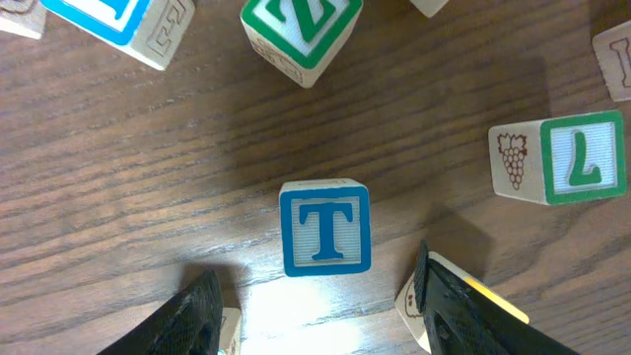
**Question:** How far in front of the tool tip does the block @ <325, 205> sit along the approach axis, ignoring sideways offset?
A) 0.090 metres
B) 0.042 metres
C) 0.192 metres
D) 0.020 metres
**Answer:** D

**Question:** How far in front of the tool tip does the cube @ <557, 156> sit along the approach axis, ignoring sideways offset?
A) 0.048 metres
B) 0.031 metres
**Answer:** B

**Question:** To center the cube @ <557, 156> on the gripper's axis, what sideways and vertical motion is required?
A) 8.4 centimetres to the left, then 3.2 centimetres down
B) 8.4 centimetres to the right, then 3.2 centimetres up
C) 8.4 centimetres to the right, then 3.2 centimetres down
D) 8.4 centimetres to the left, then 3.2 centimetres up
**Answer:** B

